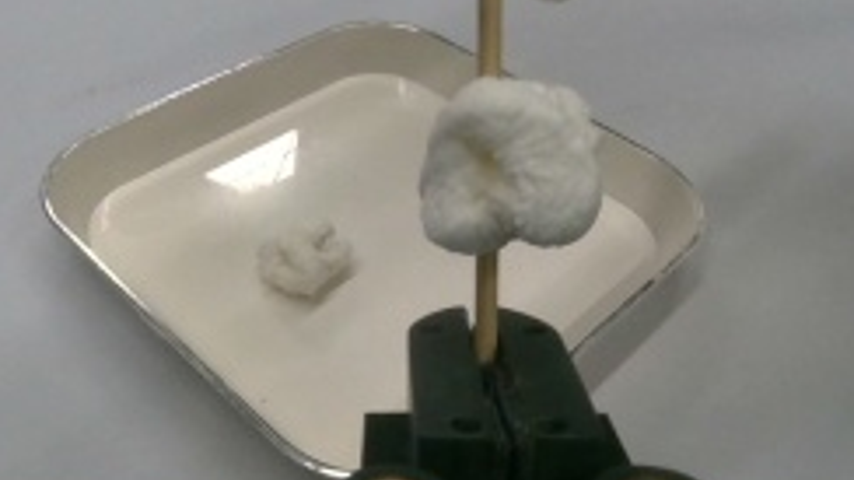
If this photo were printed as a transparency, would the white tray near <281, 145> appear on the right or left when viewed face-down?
right
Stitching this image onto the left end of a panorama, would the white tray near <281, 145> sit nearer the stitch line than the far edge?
no
